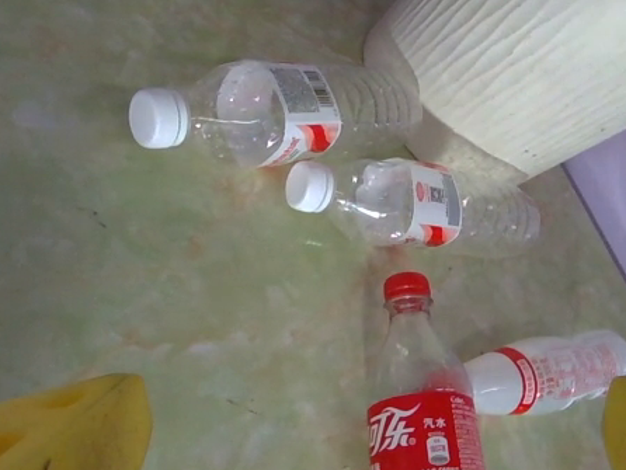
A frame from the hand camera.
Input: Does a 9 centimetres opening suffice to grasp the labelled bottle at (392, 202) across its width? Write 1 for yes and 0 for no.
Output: 1
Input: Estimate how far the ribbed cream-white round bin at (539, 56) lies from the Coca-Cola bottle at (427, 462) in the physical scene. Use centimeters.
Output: Approx. 29 centimetres.
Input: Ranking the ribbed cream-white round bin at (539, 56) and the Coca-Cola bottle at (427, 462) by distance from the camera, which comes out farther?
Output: The ribbed cream-white round bin.
